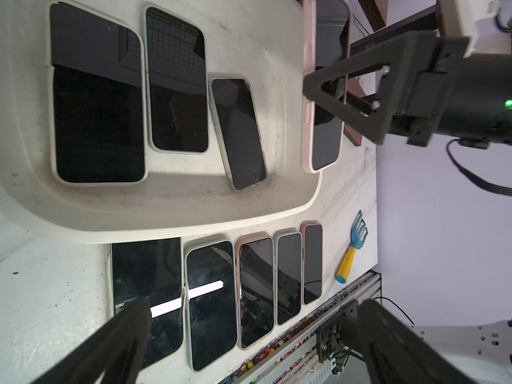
Shift the hand to face the pink-cased phone at (x=324, y=140): how much over and up or down? Roughly is fine. Reply in plain English. Needs 0.07 m right and 0.03 m up to point at the pink-cased phone at (x=324, y=140).
how far from the box at (x=187, y=206) are the gripper tips right now
Roughly is fine. Reply in plain English. 0.19 m from the fingertips.
what's the forward distance to the pink-cased phone at (x=324, y=140) from the fingertips along the approach axis
Roughly is fine. Reply in plain English. That'd be 0.16 m.
